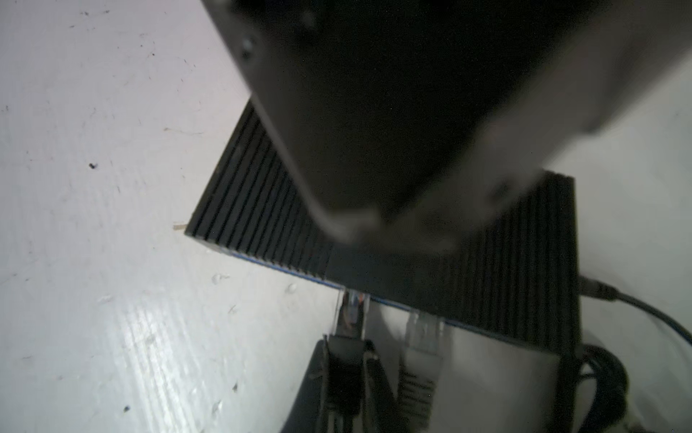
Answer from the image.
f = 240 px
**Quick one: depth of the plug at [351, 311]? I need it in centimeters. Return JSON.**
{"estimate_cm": 9.0}

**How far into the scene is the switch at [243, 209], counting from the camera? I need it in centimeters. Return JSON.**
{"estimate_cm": 9.2}

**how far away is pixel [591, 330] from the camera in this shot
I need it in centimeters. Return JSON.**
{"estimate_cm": 10.9}

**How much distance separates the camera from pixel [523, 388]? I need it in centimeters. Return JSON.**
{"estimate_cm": 9.9}

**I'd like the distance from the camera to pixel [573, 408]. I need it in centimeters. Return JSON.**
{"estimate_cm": 9.7}

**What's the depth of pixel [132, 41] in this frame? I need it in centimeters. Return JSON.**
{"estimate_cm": 14.1}

